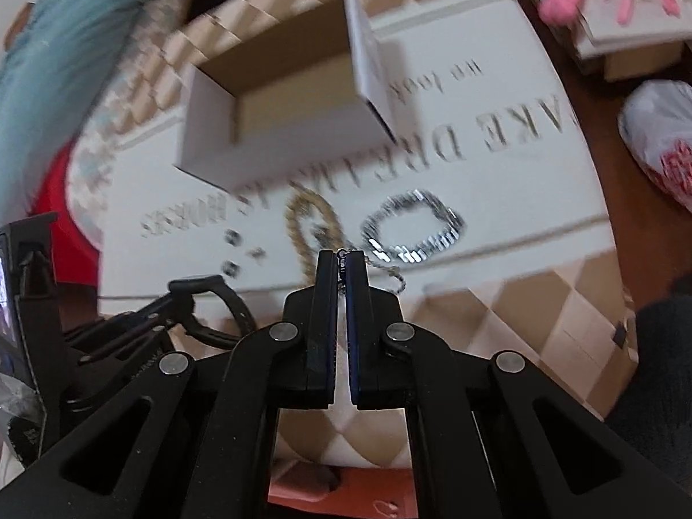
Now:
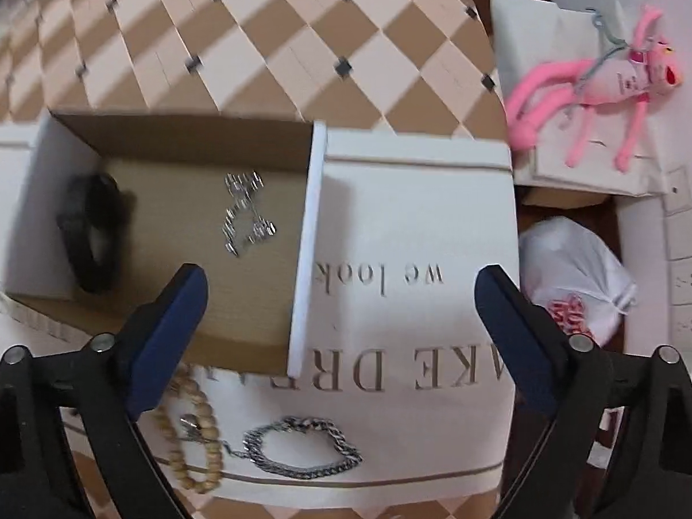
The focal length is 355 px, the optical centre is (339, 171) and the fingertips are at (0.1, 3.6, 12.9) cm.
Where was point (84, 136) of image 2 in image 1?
[220, 82]
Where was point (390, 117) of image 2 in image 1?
out of view
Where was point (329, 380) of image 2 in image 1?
[419, 160]
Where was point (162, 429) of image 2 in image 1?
[297, 247]
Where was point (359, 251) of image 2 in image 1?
[415, 70]
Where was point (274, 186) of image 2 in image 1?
[341, 59]
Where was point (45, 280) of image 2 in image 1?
[205, 159]
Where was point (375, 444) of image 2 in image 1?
[473, 207]
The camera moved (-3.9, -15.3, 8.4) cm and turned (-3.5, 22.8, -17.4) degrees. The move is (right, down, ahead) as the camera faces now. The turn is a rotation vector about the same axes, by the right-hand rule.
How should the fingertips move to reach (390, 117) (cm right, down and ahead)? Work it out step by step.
In image 1: out of view, so can't triangulate
Estimated depth ≈ 25.4 cm
Right of the camera = (x - centre x) · depth / focal length = (390 - 339) · 25.4 / 355 = 3.6 cm
Down from the camera = (y - centre y) · depth / focal length = (117 - 171) · 25.4 / 355 = -3.9 cm
From the fingertips = (right, down, depth) - fingertips = (3.6, -3.9, 25.4) - (0.1, 3.6, 12.9) = (3.5, -7.5, 12.5) cm
Between the fingers? no
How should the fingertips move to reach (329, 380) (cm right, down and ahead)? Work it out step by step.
In image 1: (419, 160)
Lens distortion: too large to triangulate
Estimated depth ≈ 19.3 cm
Right of the camera ≈ -0.7 cm
Down from the camera ≈ 13.1 cm
From the fingertips = (right, down, depth) - fingertips = (-0.7, 13.1, 19.3) - (0.1, 3.6, 12.9) = (-0.8, 9.5, 6.4) cm
Between the fingers? no
